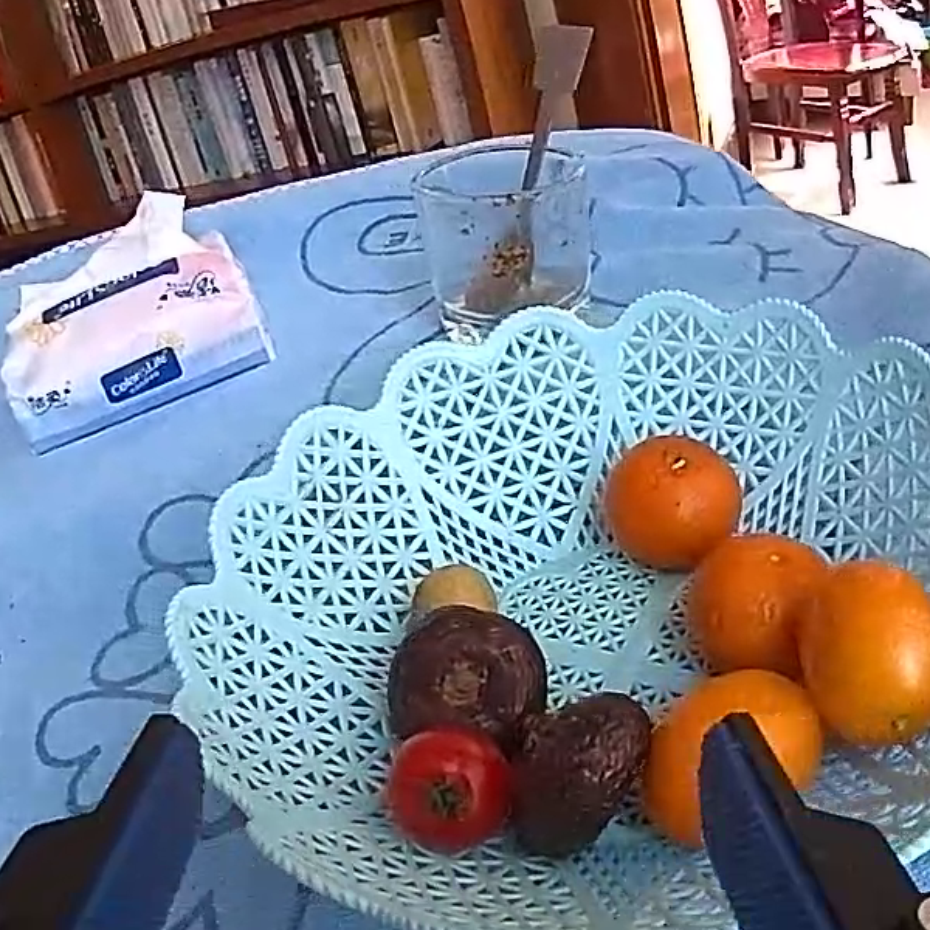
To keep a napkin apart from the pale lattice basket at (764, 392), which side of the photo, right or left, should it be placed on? Left
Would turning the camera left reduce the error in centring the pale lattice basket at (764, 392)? No
